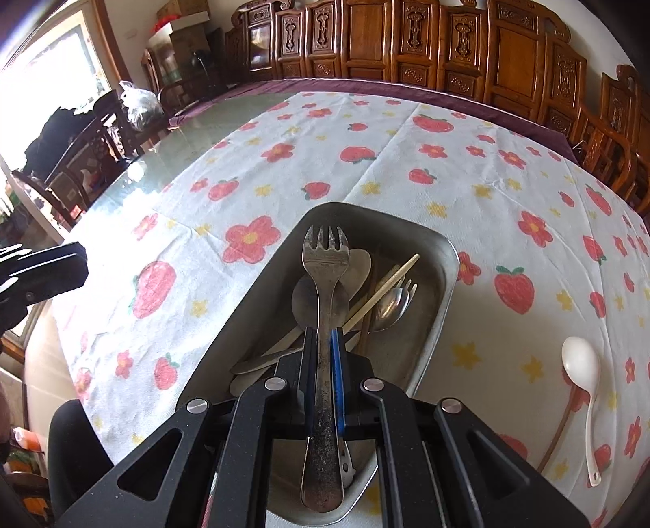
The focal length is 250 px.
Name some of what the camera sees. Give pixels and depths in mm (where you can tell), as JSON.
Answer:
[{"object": "smaller shiny metal spork", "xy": [392, 303], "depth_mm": 183}, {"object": "dull metal spoon", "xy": [303, 301], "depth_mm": 184}, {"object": "tarnished metal fork", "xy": [323, 309], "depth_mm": 132}, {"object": "white plastic soup spoon", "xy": [581, 366]}, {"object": "rectangular stainless-steel tray", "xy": [431, 325]}]

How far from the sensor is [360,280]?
0.632 feet

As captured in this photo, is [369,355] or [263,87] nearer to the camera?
[369,355]

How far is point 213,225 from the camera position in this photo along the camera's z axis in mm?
288

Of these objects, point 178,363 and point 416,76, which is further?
point 416,76

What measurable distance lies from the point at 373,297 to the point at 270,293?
0.08m

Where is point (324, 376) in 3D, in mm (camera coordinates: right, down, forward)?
(0, 45, 104)

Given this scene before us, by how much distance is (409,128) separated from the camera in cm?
36.3

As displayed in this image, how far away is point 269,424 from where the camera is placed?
64mm

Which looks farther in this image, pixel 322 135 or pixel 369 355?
pixel 322 135

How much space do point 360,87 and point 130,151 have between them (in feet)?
4.07

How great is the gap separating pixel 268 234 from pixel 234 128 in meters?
0.38

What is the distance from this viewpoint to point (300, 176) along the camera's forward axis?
1.033 ft

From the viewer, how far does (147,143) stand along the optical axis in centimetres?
115.6

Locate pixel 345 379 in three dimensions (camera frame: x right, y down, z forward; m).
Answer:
(0.008, 0.037, 0.083)

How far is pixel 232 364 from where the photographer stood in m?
0.17

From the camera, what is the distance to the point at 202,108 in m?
1.03

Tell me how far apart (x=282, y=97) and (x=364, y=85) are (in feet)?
1.80
